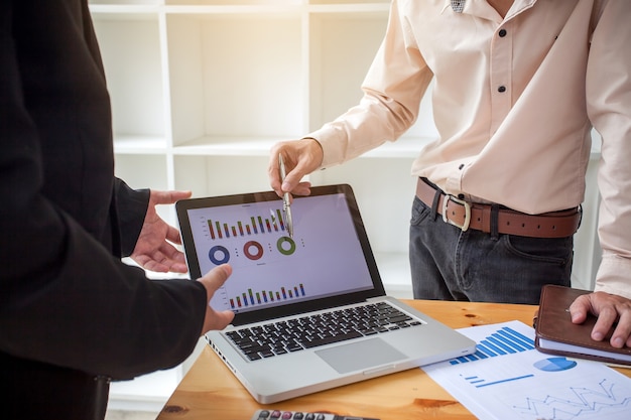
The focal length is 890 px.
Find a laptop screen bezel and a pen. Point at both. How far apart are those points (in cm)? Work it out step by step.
Laptop screen bezel: at (274, 196), depth ≈ 133.9 cm
Pen: at (285, 199), depth ≈ 132.4 cm
Gap across the image ≈ 1.8 cm
Depth gap = 133.9 − 132.4 = 1.5 cm
Distance = √(gap across the image² + depth gap²) = √(1.8² + 1.5²) = 2.3 cm
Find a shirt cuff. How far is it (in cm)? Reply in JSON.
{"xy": [331, 145], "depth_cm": 157.9}
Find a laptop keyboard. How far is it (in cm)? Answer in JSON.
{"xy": [319, 330], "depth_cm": 122.5}
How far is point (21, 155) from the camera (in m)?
0.88
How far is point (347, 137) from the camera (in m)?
1.63
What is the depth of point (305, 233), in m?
1.33
